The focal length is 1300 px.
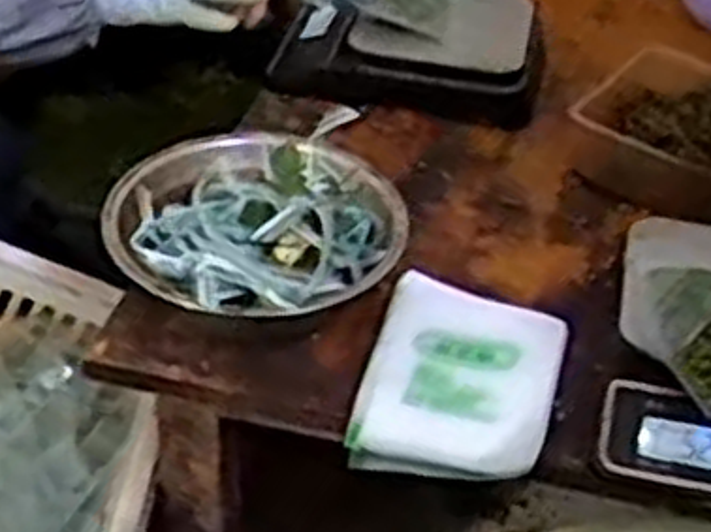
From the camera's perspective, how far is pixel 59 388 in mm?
996

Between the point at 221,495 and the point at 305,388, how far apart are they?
5.09 inches

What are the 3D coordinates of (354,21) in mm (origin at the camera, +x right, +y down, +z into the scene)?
(-1, -200, 1059)

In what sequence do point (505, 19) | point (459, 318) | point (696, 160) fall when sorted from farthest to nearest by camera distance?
1. point (505, 19)
2. point (696, 160)
3. point (459, 318)

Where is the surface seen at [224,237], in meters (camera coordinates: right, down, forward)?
(-0.082, -0.018, 0.825)

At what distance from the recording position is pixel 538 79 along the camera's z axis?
1.141 metres

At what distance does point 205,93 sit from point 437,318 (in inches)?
24.91

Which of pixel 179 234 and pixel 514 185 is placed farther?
pixel 514 185

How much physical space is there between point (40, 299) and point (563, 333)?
0.417 m

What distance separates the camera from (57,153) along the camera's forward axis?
1456mm

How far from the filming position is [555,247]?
93.8cm

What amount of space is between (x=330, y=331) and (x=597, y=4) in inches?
24.47

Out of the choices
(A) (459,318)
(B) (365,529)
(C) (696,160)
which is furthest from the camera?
(B) (365,529)

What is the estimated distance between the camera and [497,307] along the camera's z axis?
84.5 cm

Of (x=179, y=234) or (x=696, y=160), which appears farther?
(x=696, y=160)

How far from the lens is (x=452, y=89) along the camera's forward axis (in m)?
1.049

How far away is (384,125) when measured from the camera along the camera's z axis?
3.445ft

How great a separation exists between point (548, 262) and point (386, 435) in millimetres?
221

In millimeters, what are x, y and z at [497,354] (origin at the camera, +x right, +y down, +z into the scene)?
(90, 56, 818)

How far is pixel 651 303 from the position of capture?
30.67 inches

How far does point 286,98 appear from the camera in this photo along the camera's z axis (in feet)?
3.533

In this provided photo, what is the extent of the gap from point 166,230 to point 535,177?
31.7 cm

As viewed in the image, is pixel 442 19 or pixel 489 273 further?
pixel 442 19
